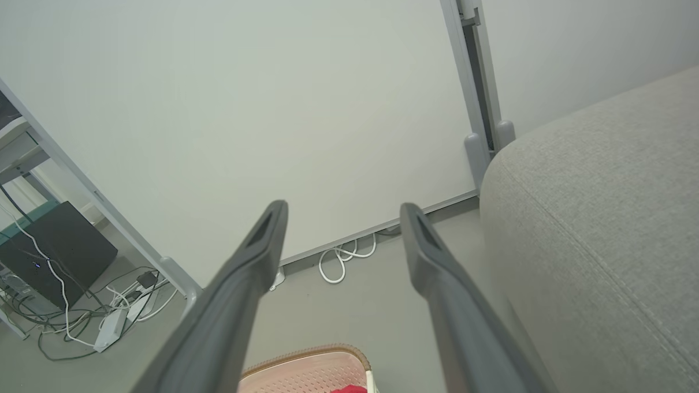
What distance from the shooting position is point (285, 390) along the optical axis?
525 mm

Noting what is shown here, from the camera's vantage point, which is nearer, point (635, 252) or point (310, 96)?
point (635, 252)

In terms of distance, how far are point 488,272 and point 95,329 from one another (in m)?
1.536

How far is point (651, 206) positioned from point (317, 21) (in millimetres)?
583

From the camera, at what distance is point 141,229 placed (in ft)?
2.649

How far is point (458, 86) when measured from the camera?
627mm

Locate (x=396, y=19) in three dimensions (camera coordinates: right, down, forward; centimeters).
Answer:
(9.3, -35.5, 56.0)

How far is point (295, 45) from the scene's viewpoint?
0.577 m

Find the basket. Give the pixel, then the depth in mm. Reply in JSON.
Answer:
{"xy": [306, 373], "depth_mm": 505}

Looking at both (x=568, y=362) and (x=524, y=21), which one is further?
(x=524, y=21)

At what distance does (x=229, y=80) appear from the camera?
60.8 centimetres

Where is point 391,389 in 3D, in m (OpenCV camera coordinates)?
(0.078, 0.364, 0.525)

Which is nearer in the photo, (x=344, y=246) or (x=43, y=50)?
(x=43, y=50)

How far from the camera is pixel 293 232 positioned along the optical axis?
32.16 inches

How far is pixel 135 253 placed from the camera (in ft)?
5.534

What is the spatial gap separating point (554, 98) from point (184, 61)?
0.832 meters

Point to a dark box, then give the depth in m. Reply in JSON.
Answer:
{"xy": [54, 256], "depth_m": 1.400}

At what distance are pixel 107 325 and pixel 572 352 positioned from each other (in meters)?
1.515

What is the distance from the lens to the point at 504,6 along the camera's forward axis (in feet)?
1.801
